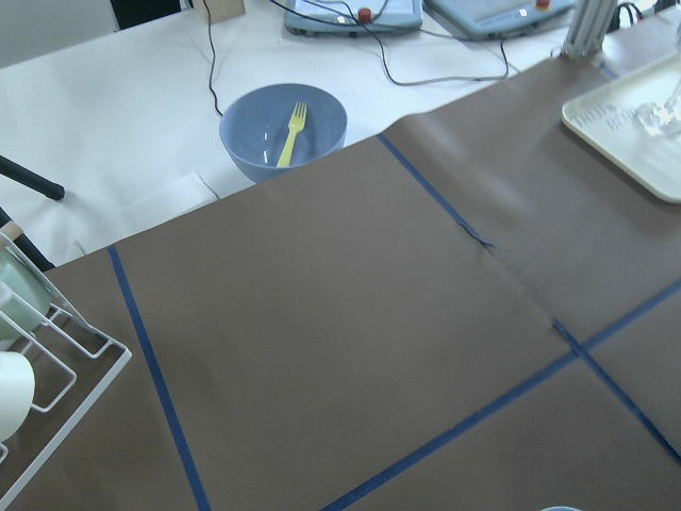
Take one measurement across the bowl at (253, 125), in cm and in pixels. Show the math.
Physical size ~ 19.1 cm
Opposite edges: (227, 148), (339, 102)
Size in pixels = sqrt((339 - 227)**2 + (148 - 102)**2) = 121 px
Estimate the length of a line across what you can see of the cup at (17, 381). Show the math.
Physical size ~ 6.2 cm
Opposite edges: (17, 353), (17, 429)
Size in pixels = 429 - 353 = 76 px
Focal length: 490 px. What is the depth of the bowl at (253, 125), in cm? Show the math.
Distance = focal length * physical size / size in pixels = 490 * 19.1 / 121 = 77.3 cm
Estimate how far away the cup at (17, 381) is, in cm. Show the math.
Distance = focal length * physical size / size in pixels = 490 * 6.2 / 76 = 40.0 cm
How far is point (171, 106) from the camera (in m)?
0.941
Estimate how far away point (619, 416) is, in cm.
48.0
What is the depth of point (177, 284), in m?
0.584
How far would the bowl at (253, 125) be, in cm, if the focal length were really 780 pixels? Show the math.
Distance = focal length * physical size / size in pixels = 780 * 19.1 / 121 = 123.1 cm
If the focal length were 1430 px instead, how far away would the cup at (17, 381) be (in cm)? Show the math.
Distance = focal length * physical size / size in pixels = 1430 * 6.2 / 76 = 116.7 cm
